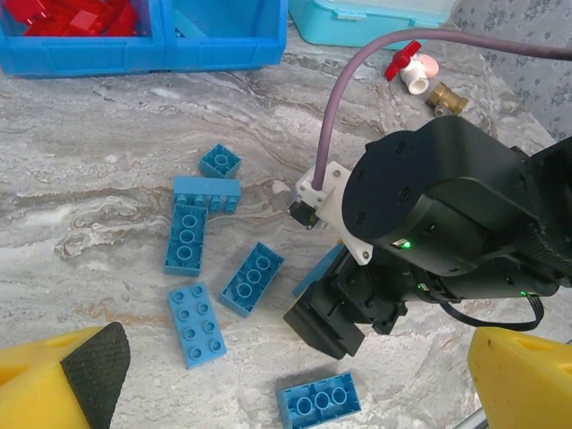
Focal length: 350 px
Q1. I need to know if the blue brick at x=320, y=400 is closer than 40 cm to the camera. Answer in JSON.
A1. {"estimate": true}

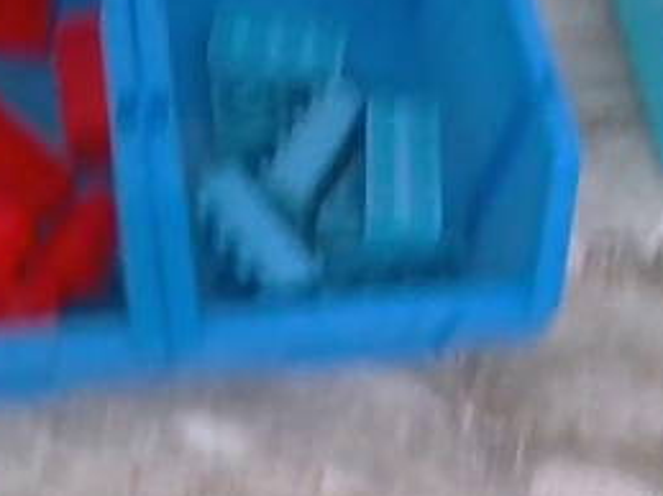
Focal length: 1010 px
Q2. I need to know if the bin at x=142, y=338 is closer than 30 cm to the camera. Answer in JSON.
A2. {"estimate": false}

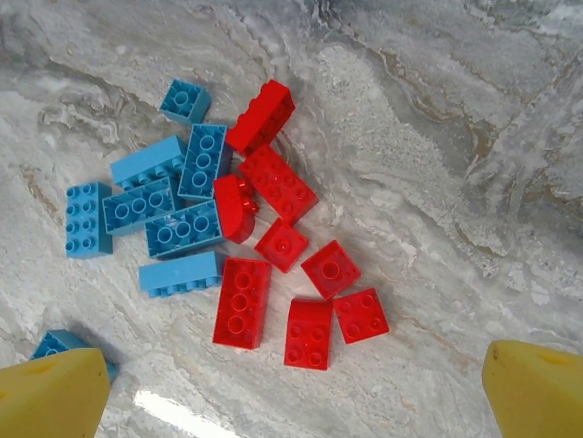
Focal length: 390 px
Q3. I need to know if the loose legos at x=242, y=302 is closer than 68 cm to the camera. Answer in JSON.
A3. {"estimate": true}

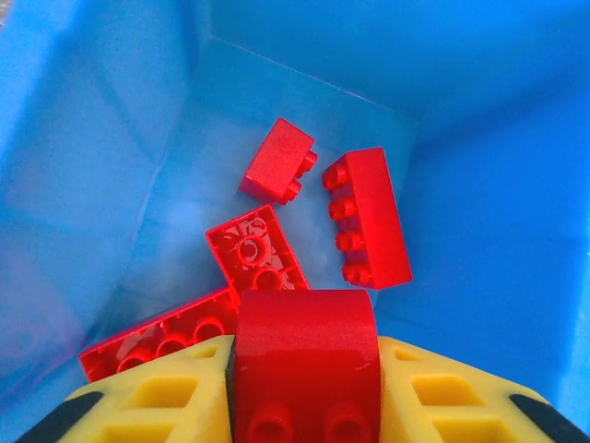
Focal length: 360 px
Q4. I need to know if the spot at x=521, y=235 is closer than 7 cm to the camera. Answer in JSON.
A4. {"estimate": false}

